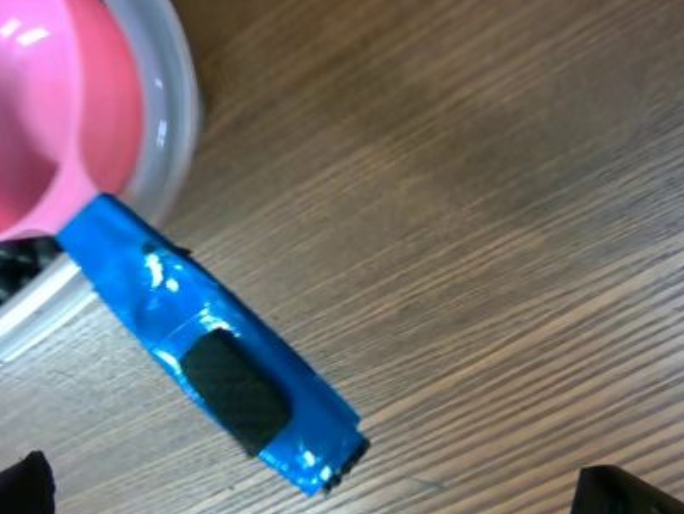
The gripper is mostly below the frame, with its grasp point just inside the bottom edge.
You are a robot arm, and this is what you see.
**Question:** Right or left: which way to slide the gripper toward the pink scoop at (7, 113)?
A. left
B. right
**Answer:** A. left

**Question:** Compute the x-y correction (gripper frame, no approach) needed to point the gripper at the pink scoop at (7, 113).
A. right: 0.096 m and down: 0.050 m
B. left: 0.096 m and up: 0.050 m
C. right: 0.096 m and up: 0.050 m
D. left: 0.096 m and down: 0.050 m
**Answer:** B. left: 0.096 m and up: 0.050 m

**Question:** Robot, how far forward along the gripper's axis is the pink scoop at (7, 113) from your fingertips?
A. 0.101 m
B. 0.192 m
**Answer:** A. 0.101 m

